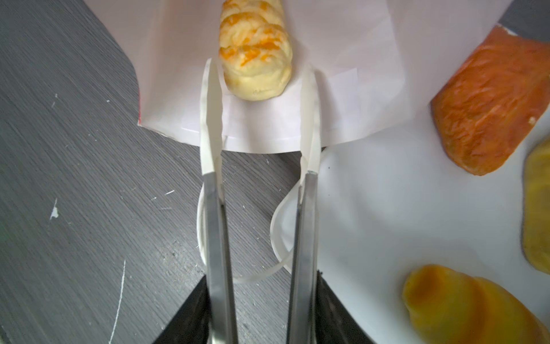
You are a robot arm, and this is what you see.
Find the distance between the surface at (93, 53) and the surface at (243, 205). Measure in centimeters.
26
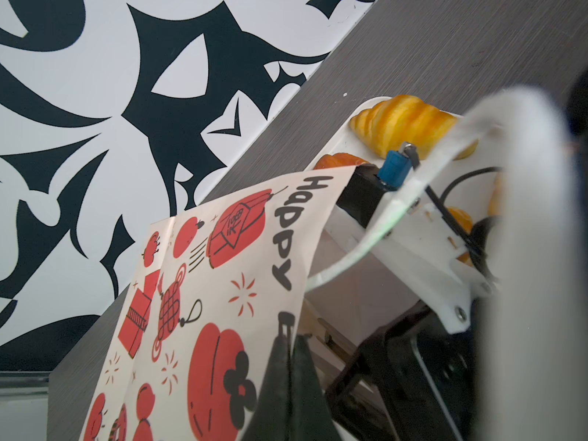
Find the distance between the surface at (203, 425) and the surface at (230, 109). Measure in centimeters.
45
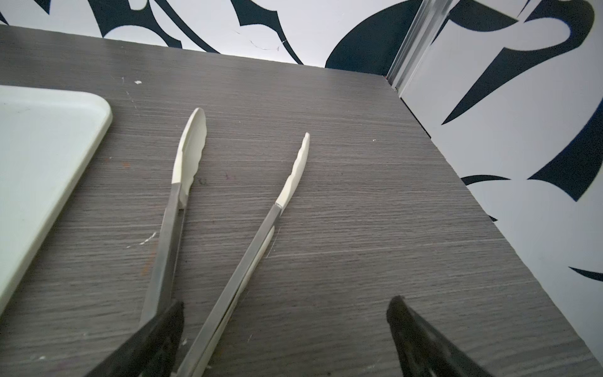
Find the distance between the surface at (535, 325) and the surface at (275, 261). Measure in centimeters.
21
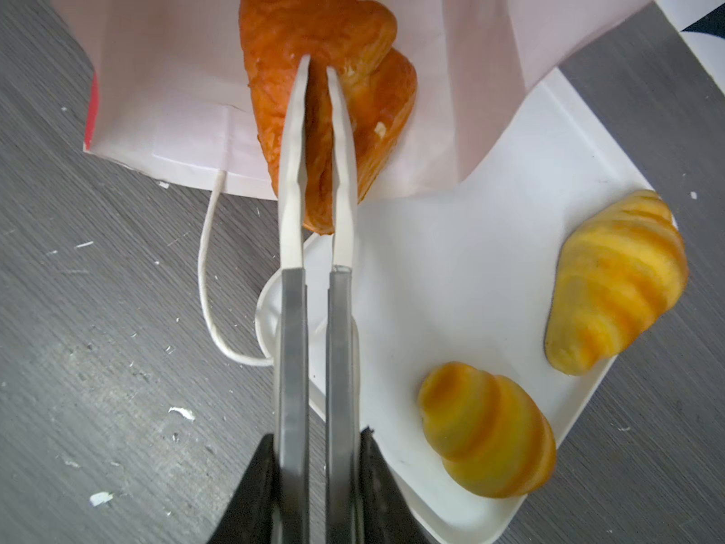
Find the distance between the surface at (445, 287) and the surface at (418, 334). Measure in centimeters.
4
